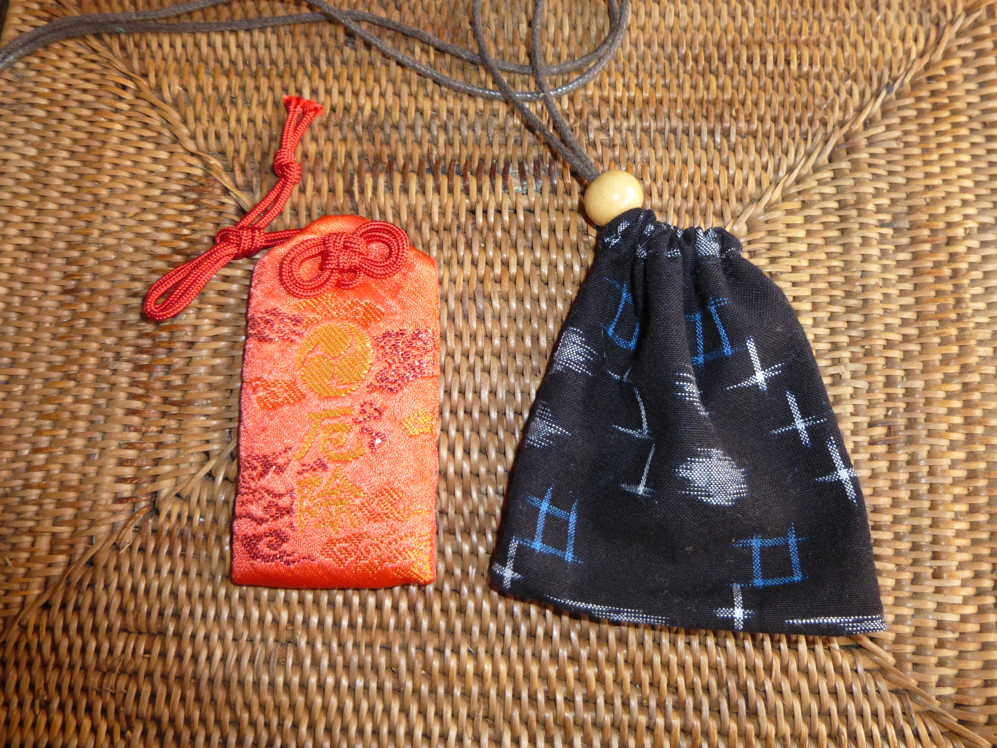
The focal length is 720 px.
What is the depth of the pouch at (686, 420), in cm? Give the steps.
Opposite edges: (649, 210), (649, 624)
Actual size ~ 9.4 cm
Size in pixels = 624 - 210 = 414 px
Distance = focal length * actual size / size in pixels = 720 * 9.4 / 414 = 16.3 cm
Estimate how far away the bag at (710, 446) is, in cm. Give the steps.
Opposite edges: (644, 208), (644, 623)
Actual size ~ 9.4 cm
Size in pixels = 623 - 208 = 415 px
Distance = focal length * actual size / size in pixels = 720 * 9.4 / 415 = 16.3 cm
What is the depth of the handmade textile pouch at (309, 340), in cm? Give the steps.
Opposite edges: (290, 97), (290, 585)
Actual size ~ 11.5 cm
Size in pixels = 585 - 97 = 488 px
Distance = focal length * actual size / size in pixels = 720 * 11.5 / 488 = 17.0 cm
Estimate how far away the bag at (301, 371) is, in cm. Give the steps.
Opposite edges: (292, 96), (289, 587)
Actual size ~ 11.6 cm
Size in pixels = sqrt((292 - 289)**2 + (587 - 96)**2) = 491 px
Distance = focal length * actual size / size in pixels = 720 * 11.6 / 491 = 17.0 cm
